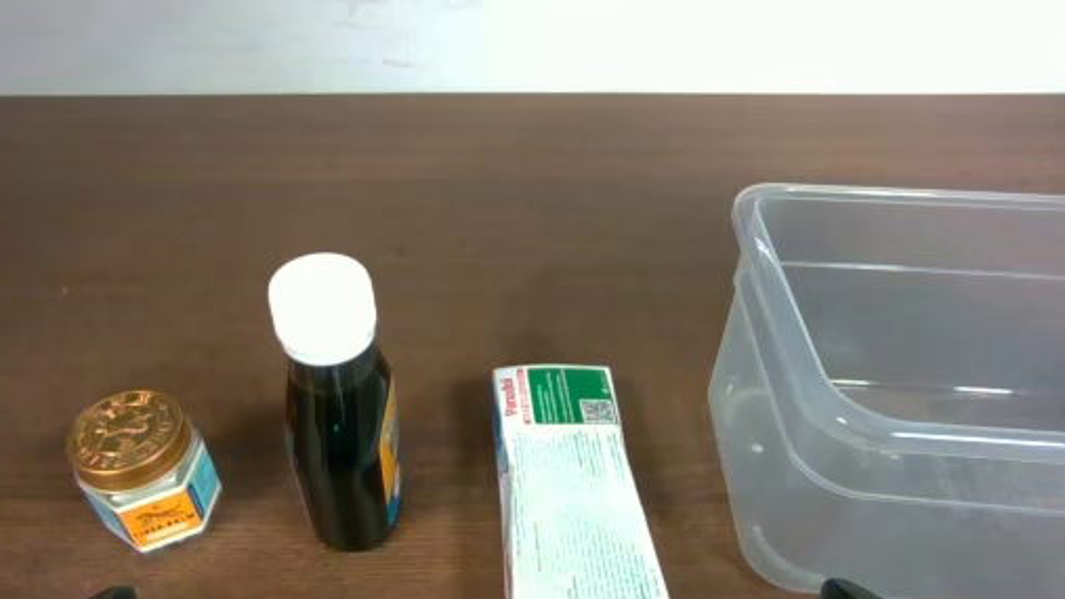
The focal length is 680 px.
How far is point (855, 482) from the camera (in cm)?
20.1
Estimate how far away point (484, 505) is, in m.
0.278
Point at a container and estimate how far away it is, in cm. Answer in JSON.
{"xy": [933, 379], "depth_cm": 32.4}
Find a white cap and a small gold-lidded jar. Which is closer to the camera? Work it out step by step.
White cap: pixel (322, 295), depth ≈ 19.6 cm
Small gold-lidded jar: pixel (143, 471), depth ≈ 22.9 cm
Depths: 19.6 < 22.9
Closer to the camera: white cap
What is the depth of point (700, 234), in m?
0.426
